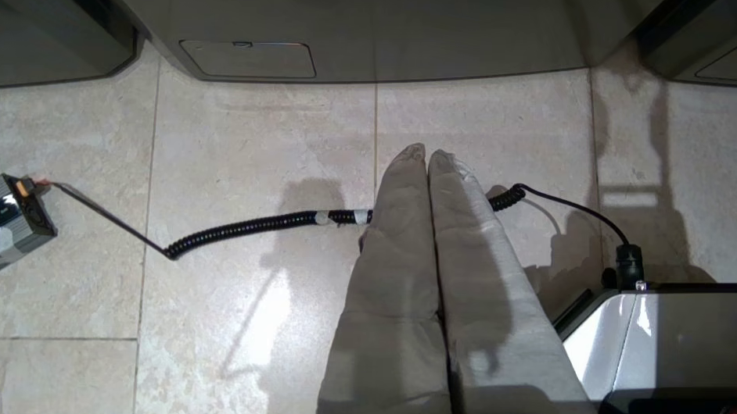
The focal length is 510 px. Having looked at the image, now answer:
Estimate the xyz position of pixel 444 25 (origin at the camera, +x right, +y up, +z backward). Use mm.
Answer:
(89, 213, -597)

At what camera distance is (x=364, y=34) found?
24.11 inches

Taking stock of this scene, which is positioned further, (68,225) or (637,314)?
(68,225)

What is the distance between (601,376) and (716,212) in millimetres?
407

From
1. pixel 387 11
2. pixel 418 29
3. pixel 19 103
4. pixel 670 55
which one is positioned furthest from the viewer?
pixel 19 103

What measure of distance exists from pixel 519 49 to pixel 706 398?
0.457m

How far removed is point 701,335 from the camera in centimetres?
50.4

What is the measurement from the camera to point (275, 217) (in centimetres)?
74.2

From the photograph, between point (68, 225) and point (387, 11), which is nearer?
point (387, 11)

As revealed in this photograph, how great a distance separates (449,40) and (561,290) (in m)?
0.386

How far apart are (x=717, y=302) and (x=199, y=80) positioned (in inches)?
28.58

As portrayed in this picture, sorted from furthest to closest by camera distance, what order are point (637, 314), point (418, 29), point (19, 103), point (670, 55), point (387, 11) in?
point (19, 103) > point (670, 55) > point (418, 29) > point (387, 11) > point (637, 314)

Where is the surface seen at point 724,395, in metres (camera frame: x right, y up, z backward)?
(0.347, -0.184, -0.493)

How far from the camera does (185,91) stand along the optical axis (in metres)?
0.779

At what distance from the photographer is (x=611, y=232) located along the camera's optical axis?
2.453 ft

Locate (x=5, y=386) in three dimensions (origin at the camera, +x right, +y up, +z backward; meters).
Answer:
(-0.501, -0.248, -0.722)

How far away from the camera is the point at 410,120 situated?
2.539 feet

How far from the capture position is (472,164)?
0.764 meters

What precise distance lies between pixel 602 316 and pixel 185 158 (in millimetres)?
593

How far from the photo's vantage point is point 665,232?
74.6cm

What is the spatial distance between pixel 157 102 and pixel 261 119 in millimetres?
159

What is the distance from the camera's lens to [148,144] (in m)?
0.768

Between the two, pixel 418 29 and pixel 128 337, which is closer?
pixel 418 29
